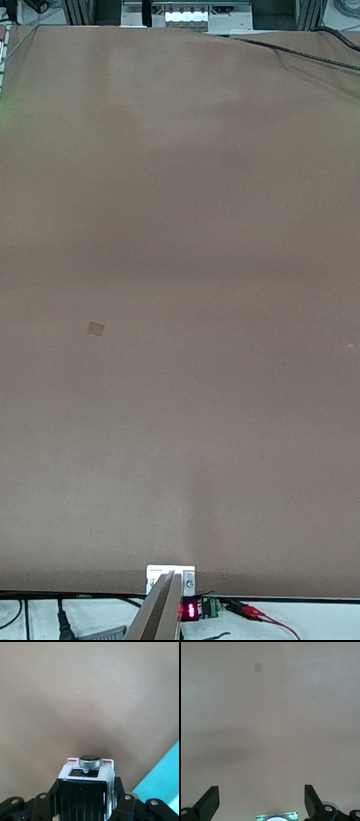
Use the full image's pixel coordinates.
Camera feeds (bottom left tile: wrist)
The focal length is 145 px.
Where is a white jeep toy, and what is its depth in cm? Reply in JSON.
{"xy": [87, 777], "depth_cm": 12.2}
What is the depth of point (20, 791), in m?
0.280
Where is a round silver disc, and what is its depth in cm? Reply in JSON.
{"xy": [90, 761], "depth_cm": 13.3}
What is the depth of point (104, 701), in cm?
24.2
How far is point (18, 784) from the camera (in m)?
0.277
